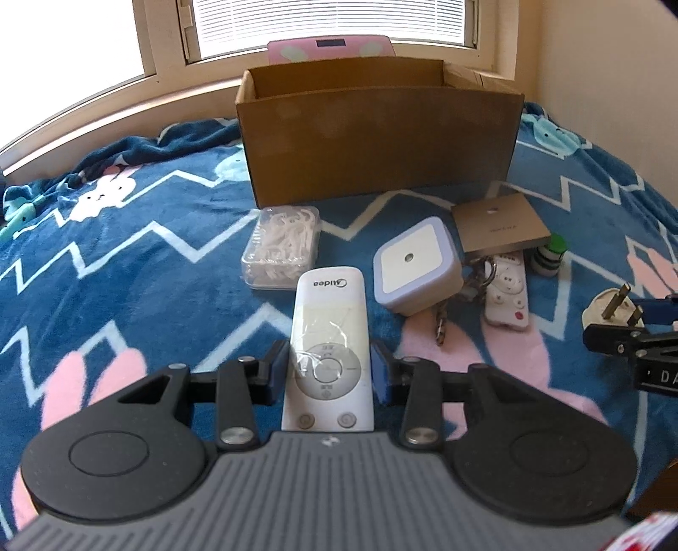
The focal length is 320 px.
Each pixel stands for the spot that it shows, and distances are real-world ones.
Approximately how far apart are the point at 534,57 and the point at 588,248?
612 mm

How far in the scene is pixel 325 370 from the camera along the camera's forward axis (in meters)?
0.139

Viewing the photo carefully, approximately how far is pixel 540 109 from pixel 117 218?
893 mm

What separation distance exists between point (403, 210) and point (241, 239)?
17.5cm

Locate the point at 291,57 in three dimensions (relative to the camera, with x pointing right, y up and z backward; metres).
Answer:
(-0.075, 0.420, -0.522)

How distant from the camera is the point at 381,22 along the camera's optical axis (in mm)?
565

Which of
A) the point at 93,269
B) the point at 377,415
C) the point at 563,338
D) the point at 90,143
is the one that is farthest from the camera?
the point at 90,143

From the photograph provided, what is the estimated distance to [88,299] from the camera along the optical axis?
261mm

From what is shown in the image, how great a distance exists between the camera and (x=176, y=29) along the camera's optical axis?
1.567ft

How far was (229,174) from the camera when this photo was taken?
43.0 centimetres

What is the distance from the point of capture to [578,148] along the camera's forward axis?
0.443m

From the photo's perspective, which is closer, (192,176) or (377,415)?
(377,415)

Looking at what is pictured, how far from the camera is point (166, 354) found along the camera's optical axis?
21.6 cm

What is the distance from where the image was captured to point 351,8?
1.756 feet

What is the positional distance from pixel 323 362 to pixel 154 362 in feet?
0.501

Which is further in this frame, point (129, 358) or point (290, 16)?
point (290, 16)

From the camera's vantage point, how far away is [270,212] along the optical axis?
0.963 feet

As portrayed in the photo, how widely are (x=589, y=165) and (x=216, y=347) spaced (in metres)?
0.647

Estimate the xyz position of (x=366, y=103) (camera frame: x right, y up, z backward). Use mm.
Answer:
(36, 163, -280)

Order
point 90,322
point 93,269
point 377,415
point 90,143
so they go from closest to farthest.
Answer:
1. point 377,415
2. point 90,322
3. point 93,269
4. point 90,143

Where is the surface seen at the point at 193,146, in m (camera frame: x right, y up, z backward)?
(-0.251, 0.226, -0.514)

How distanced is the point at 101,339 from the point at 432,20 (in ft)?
2.888

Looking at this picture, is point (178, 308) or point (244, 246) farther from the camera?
point (244, 246)
